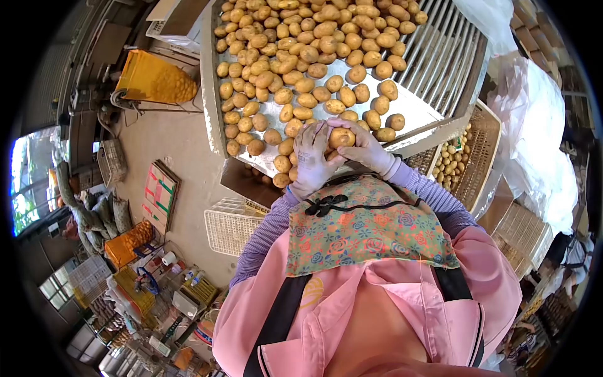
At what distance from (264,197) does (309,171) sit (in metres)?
0.539

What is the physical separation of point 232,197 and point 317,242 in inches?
57.51

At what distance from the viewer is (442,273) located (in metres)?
0.165

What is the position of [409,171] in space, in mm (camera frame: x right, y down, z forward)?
(208, -34, 354)

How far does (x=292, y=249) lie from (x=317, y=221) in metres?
0.060

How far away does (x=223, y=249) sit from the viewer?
1.346 meters

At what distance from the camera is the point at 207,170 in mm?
1494

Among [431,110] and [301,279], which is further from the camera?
[431,110]

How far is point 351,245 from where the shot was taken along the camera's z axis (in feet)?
0.738

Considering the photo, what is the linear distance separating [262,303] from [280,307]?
0.030m

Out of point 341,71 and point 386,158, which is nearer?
point 386,158

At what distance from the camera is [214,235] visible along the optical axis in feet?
4.340

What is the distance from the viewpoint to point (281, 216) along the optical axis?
39.8 centimetres

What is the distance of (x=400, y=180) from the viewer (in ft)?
1.191

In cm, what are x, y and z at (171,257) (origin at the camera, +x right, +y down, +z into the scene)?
(-168.3, 85.2, 182.3)

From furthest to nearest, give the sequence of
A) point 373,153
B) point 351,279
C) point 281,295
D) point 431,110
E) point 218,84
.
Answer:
point 218,84, point 431,110, point 373,153, point 281,295, point 351,279

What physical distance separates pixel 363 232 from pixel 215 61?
0.672 metres

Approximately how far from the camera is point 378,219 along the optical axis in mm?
262

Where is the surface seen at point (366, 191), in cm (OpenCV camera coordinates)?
(10.6, 0.6, 34.0)

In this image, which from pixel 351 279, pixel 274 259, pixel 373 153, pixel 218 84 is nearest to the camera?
pixel 351 279

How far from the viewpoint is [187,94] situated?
1.246 metres

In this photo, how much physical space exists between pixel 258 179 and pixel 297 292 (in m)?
0.859
